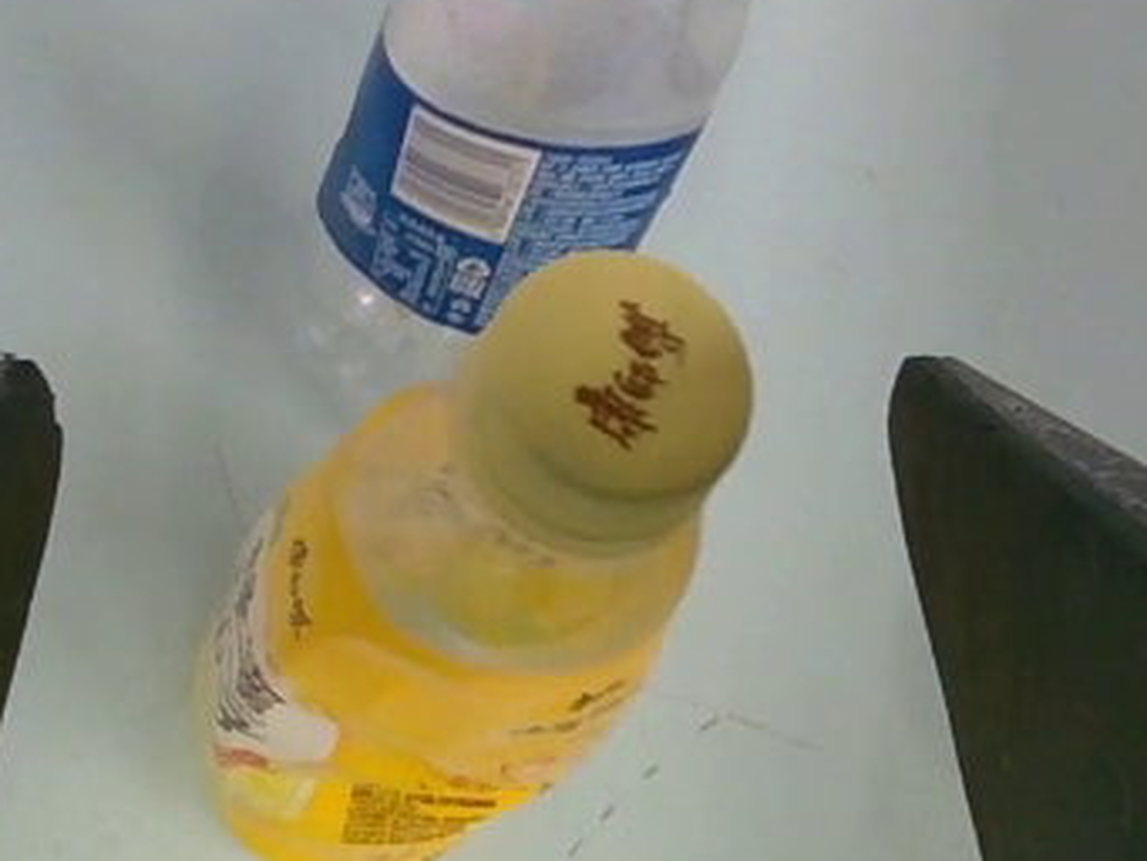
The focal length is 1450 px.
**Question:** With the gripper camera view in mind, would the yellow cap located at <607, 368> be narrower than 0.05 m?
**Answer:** Yes

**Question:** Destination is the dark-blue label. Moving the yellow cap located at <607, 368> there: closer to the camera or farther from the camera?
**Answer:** Farther

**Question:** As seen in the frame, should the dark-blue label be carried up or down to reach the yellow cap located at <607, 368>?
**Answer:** Down

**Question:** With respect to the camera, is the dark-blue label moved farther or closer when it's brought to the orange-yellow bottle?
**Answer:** Closer

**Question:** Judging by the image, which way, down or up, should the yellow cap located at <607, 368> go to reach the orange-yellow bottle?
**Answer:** Down

